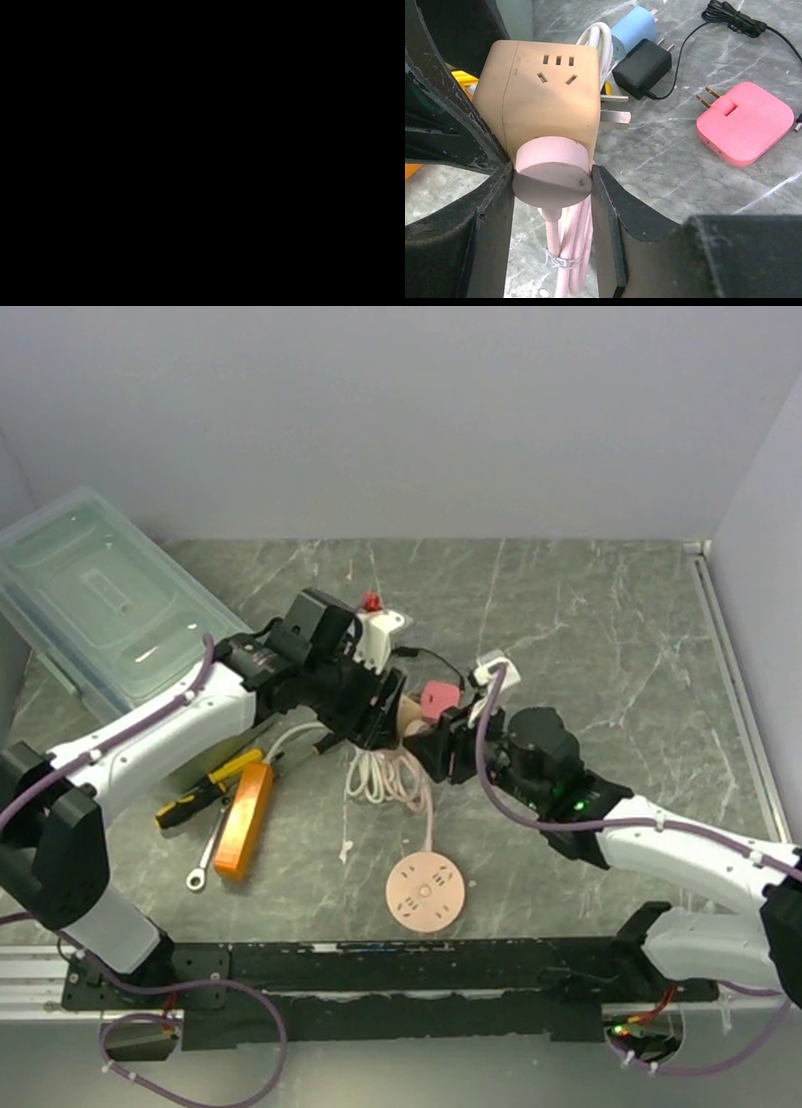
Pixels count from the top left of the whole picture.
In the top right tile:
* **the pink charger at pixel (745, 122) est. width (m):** 0.071
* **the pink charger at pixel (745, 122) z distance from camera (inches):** 10.2
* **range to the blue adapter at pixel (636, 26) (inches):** 12.0
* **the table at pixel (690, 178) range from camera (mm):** 271
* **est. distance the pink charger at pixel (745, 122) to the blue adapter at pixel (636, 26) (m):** 0.134
